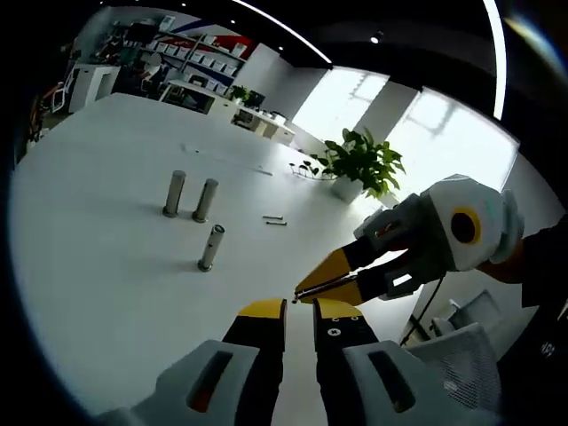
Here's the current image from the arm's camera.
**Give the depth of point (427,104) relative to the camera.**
194.9 cm

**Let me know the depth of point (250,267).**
24.7 cm

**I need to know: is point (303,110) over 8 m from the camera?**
Nope

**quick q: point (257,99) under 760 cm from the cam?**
Yep

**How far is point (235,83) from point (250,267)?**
528.2 cm

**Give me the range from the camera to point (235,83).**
385.9 cm

